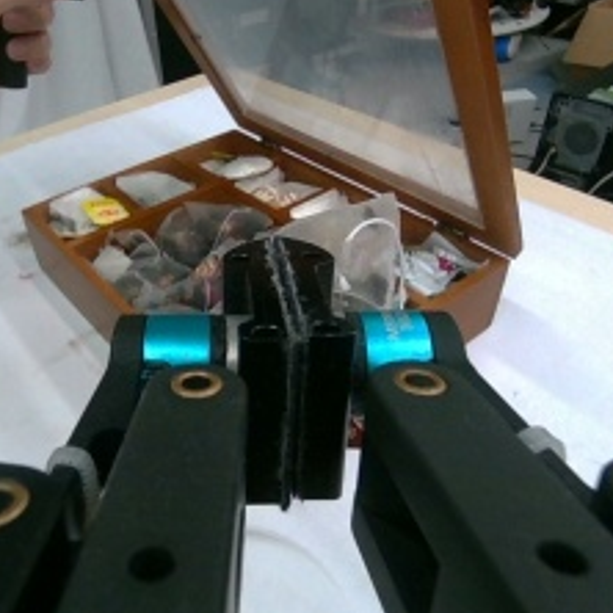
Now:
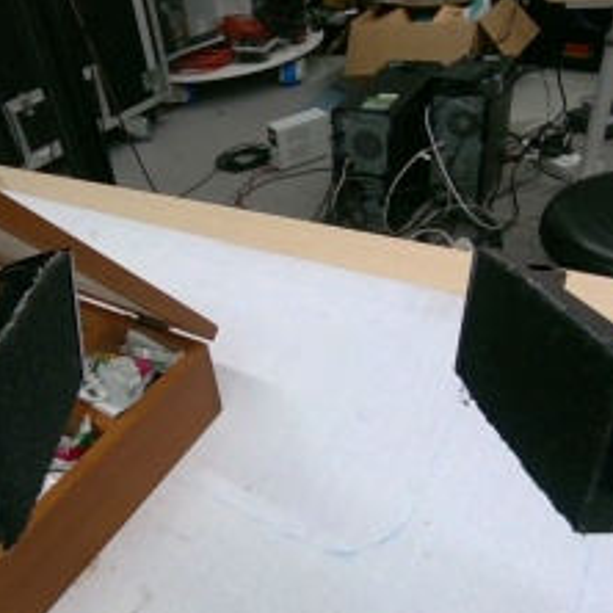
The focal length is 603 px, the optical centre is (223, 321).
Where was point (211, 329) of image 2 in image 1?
[518, 250]
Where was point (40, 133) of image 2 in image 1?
hidden
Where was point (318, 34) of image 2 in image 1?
[544, 11]
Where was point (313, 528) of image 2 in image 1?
[580, 440]
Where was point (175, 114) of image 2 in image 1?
[369, 67]
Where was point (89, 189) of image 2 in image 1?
[343, 110]
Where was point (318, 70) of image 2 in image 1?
[532, 51]
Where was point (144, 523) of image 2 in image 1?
hidden
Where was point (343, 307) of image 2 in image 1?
out of view
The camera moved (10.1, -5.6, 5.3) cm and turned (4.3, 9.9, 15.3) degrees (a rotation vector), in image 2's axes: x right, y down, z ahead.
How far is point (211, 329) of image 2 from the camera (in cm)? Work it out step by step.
Same point in image 1: (518, 250)
Lens distortion: small
Corrected for the turn = (518, 250) rotated by (-4.3, -9.9, -15.3) degrees = (376, 242)
Parallax in x = 376 − 211 = 165 px
Pixels from centre = 376 − 223 = 153 px
Depth = (focal length × move right − pixels from centre × move ahead) ÷ parallax = (603 × 10.1 − 153 × 5.3) ÷ 165 = (6090.3 − 810.9) ÷ 165 = 5279.4 ÷ 165 = 32.0 cm
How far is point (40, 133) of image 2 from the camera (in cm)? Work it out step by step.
Same point in image 1: hidden, so can't triangulate
Depth by eye ≈ 208.5 cm
